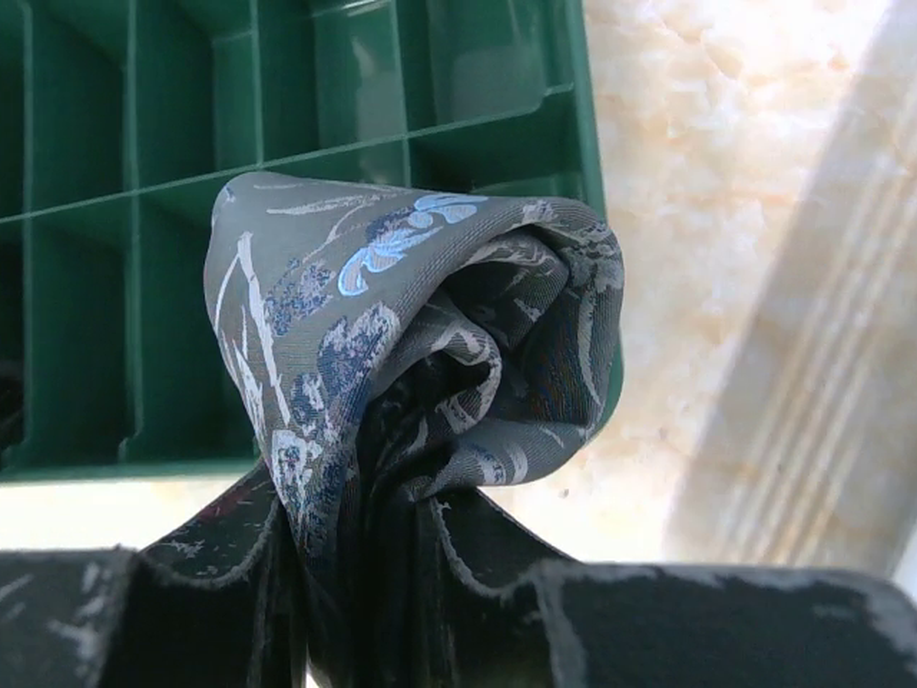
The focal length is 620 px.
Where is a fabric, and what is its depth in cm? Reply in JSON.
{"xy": [416, 307], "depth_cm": 8.6}
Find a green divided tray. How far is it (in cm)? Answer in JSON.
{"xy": [86, 108], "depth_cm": 31.2}
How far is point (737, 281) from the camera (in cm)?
24.8
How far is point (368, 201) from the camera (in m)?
0.105
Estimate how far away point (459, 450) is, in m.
0.100
